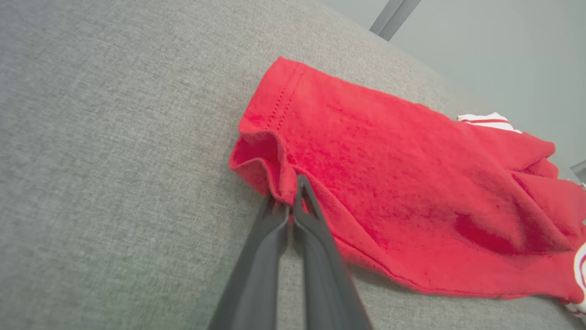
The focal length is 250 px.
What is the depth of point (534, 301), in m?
0.174
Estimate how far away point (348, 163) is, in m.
0.123
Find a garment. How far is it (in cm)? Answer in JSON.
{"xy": [454, 215], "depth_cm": 13.7}
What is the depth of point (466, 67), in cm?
69.2
